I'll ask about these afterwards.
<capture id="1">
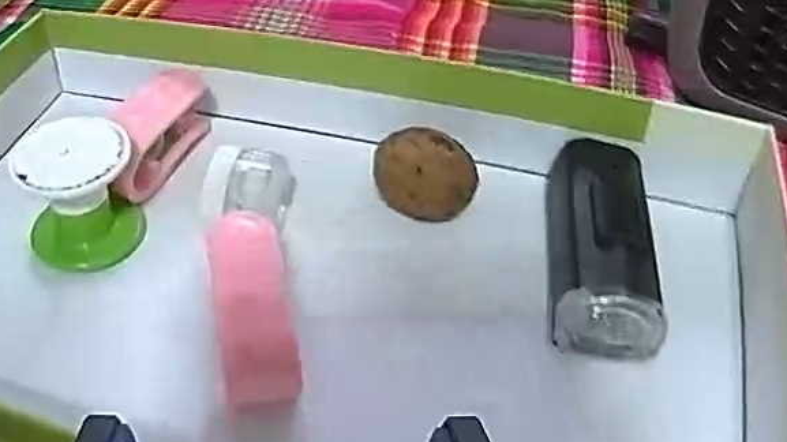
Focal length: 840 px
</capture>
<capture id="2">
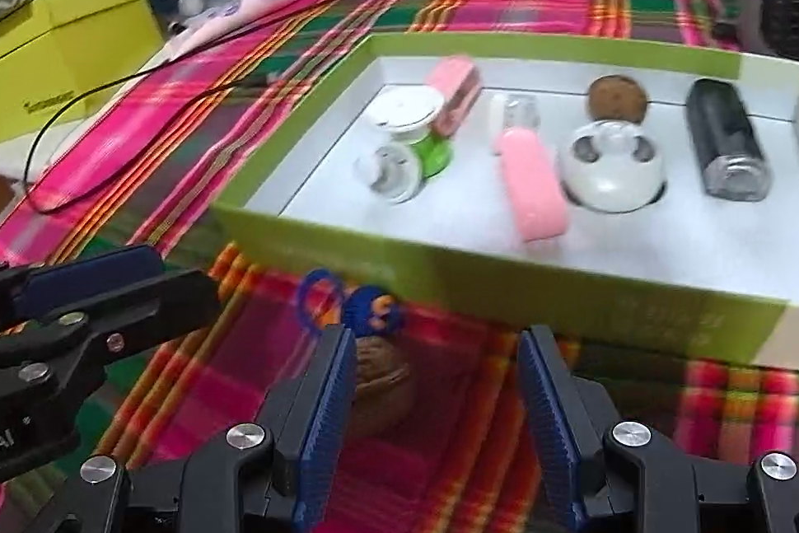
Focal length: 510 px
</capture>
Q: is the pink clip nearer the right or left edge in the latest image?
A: Right.
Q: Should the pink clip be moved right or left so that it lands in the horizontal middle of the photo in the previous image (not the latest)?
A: Right.
